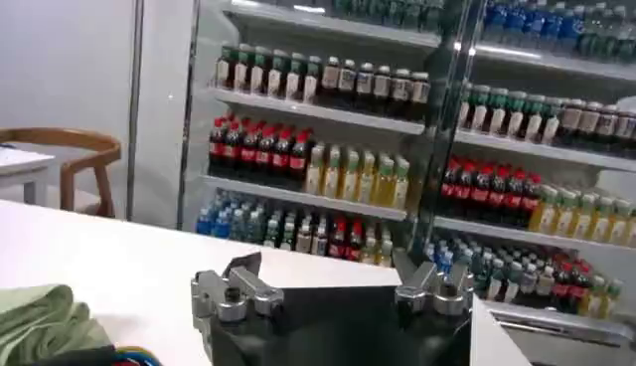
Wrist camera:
Tell me which of the spot at pixel (621,345) and the spot at pixel (23,119) is more distant from the lens.
Answer:
The spot at pixel (23,119)
Is the spot at pixel (291,167) in front of the spot at pixel (96,114), as seen from the camera? Reply YES or NO.
Answer:
YES
From the camera's viewpoint, is the spot at pixel (79,142) closer in than the spot at pixel (319,113)? Reply YES or NO.
Answer:
NO
